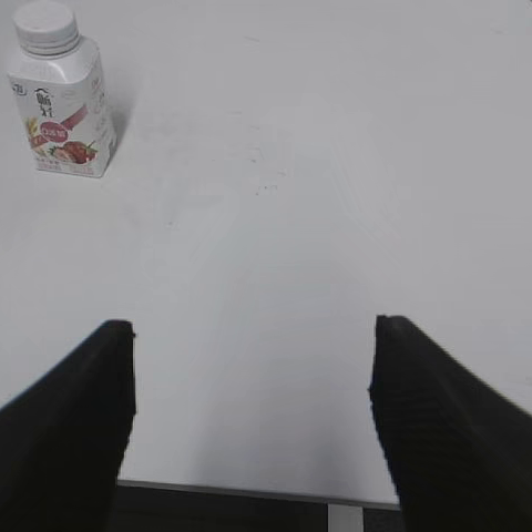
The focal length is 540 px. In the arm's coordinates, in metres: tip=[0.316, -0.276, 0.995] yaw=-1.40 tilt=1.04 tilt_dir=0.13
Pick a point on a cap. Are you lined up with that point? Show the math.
Cap: at (44, 24)
Spot straight below the gripper: (222, 527)
Offset right in the picture ≈ -0.126 m
Offset up in the picture ≈ 0.278 m
Picture right, in the arm's axes = (cos(yaw), sin(yaw)) = (cos(-1.40), sin(-1.40)) = (0.170, -0.985)
Picture up, in the arm's axes = (-sin(yaw), cos(yaw)) = (0.985, 0.170)
Move = offset right · picture right + offset up · picture up = -0.126 · (0.170, -0.985) + 0.278 · (0.985, 0.170) = (0.252, 0.171) m
Target = tip + move = (0.316, -0.276) + (0.252, 0.171) = (0.568, -0.105) m
Distance to move = √(0.252² + 0.171²) = 0.305 m
Lined up (within 0.02 m)? 0.305 ≥ 0.02, so no
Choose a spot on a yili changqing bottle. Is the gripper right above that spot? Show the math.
Yili changqing bottle: at (63, 105)
Spot straight below the gripper: (222, 527)
Offset right in the picture ≈ -0.121 m
Offset up in the picture ≈ 0.259 m
Picture right, in the arm's axes = (cos(yaw), sin(yaw)) = (cos(-1.40), sin(-1.40)) = (0.170, -0.985)
Picture up, in the arm's axes = (-sin(yaw), cos(yaw)) = (0.985, 0.170)
Move = offset right · picture right + offset up · picture up = -0.121 · (0.170, -0.985) + 0.259 · (0.985, 0.170) = (0.235, 0.163) m
Target = tip + move = (0.316, -0.276) + (0.235, 0.163) = (0.551, -0.113) m
Distance to move = √(0.235² + 0.163²) = 0.286 m
Lined up (within 0.02 m)? 0.286 ≥ 0.02, so no
